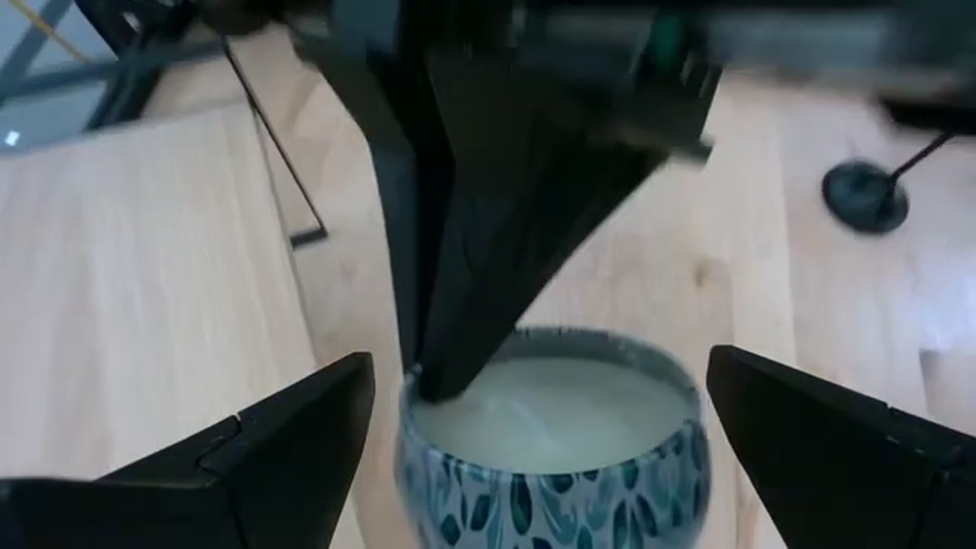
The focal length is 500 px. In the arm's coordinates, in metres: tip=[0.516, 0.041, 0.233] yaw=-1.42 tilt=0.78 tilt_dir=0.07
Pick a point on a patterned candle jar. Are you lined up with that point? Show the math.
Patterned candle jar: at (551, 443)
Spot straight below the gripper: (532, 373)
Error right in the image: about 0.000 m
Error up in the image: about -0.017 m
Image right, in the arm's axes = (cos(yaw), sin(yaw)) = (cos(-1.42), sin(-1.42)) = (0.150, -0.989)
Image up, in the arm's axes = (-sin(yaw), cos(yaw)) = (0.989, 0.150)
Move = error right * image right + error up * image up = 0.000 * (0.150, -0.989) + (-0.017) * (0.989, 0.150) = (-0.017, -0.003) m
Target = tip + move = (0.516, 0.041) + (-0.017, -0.003) = (0.499, 0.038) m
Distance to move = sqrt((-0.017)^2 + (-0.003)^2) = 0.017 m
Lined up (within 0.02 m)? 0.017 < 0.02, so yes
